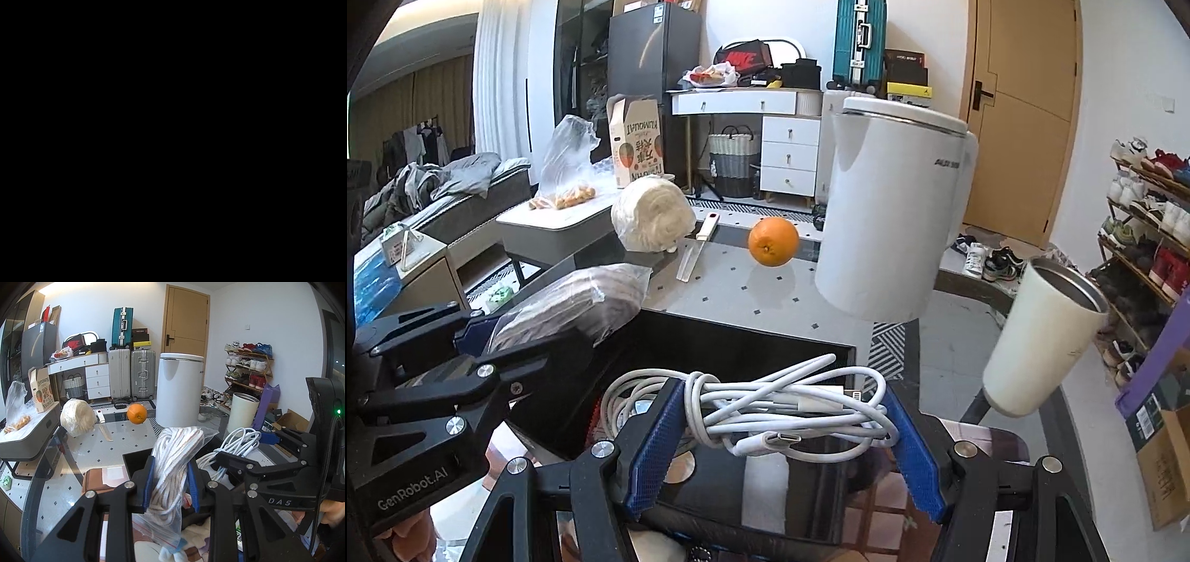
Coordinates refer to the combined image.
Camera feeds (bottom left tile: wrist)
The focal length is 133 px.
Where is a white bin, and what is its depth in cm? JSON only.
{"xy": [179, 390], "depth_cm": 35.3}
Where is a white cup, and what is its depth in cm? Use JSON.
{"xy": [243, 411], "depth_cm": 32.9}
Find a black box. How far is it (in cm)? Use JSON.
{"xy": [136, 456], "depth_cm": 19.0}
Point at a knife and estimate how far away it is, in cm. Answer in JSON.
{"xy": [103, 426], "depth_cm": 38.6}
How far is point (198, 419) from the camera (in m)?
0.480
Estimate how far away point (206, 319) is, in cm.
192.9
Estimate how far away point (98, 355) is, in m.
1.382
